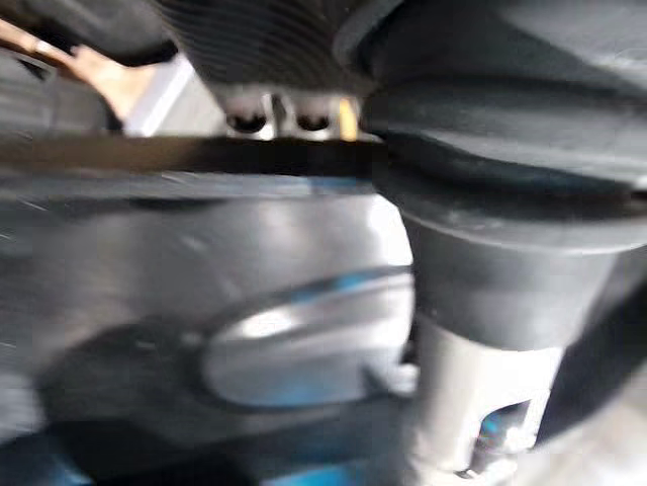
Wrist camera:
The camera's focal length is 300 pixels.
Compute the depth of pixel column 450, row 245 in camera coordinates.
roughly 0.077 m
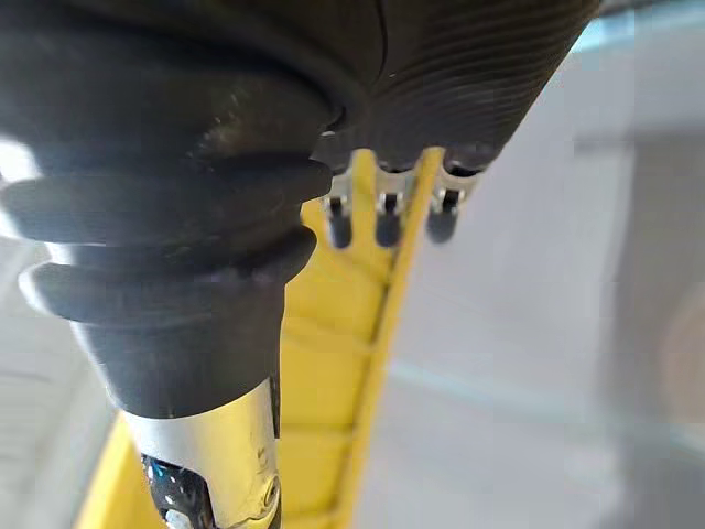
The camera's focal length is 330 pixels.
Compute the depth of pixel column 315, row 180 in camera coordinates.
roughly 0.074 m
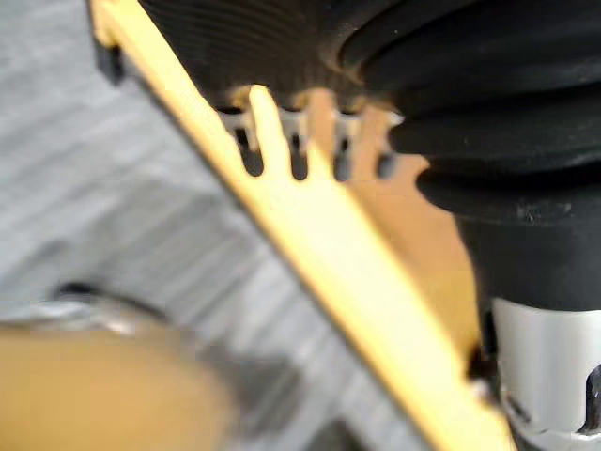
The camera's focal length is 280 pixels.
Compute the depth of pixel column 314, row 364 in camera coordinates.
roughly 0.645 m
